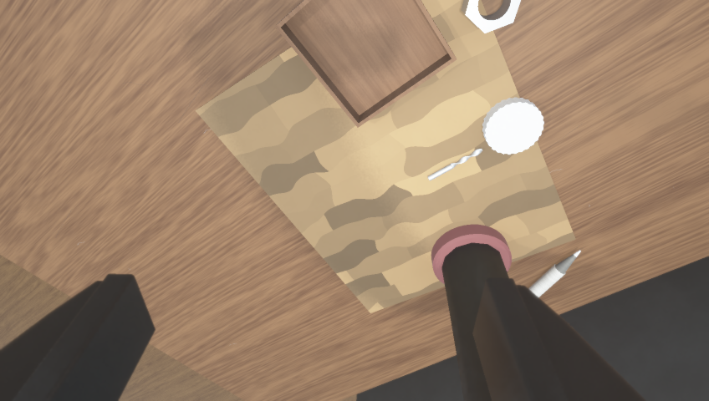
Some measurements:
estimated depth of the nut at (493, 18): 321 mm
true distance the surface at (543, 151) to the marker at (553, 276): 167 mm
depth at the marker at (553, 276): 483 mm
